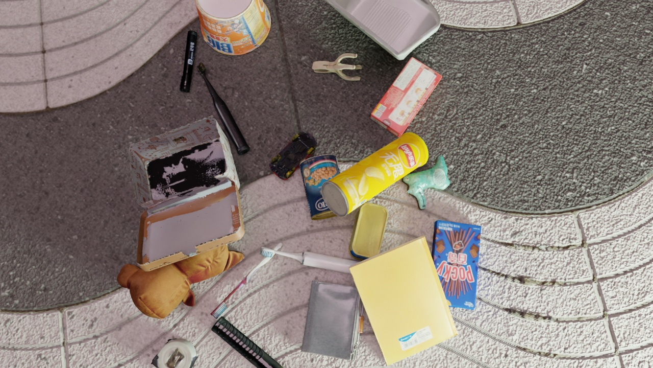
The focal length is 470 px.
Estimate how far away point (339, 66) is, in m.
0.926
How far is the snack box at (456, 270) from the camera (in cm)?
87.8
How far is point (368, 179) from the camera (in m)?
0.818
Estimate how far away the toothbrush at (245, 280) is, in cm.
88.4
